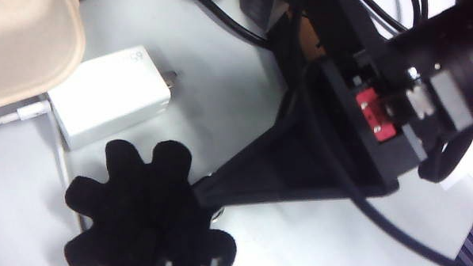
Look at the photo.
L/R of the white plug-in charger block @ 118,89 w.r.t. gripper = Left.
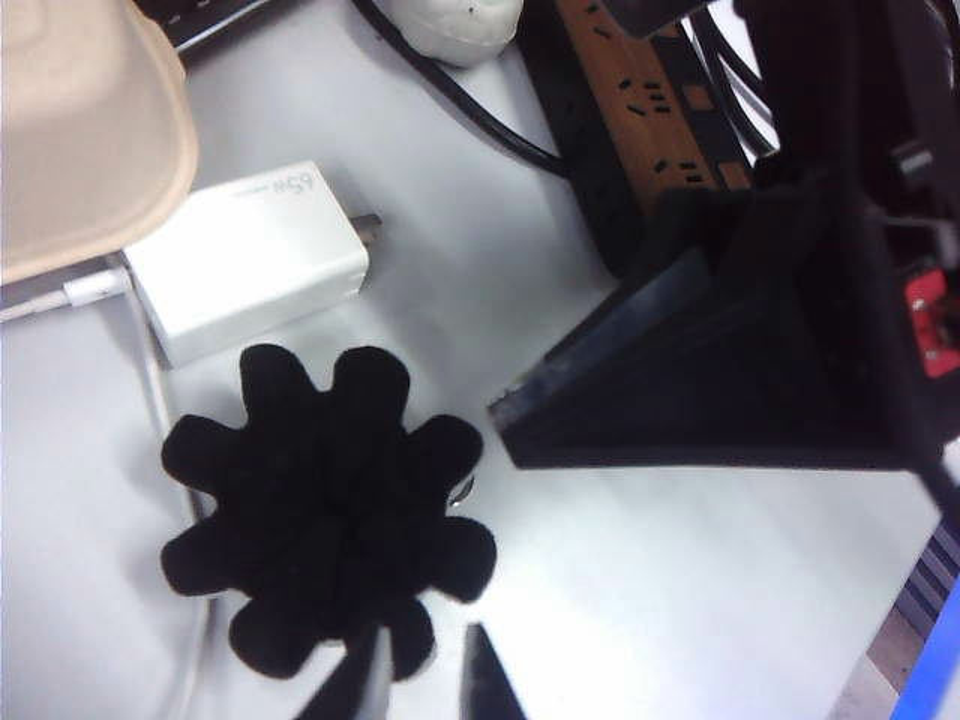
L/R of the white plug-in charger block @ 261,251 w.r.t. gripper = Left.
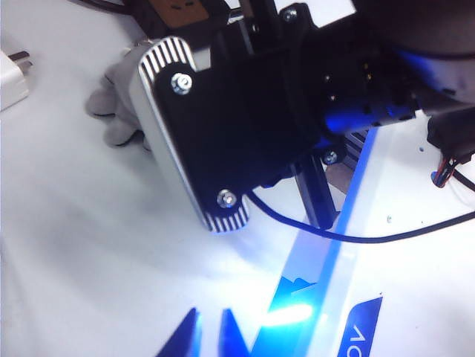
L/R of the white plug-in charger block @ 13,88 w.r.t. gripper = Left.
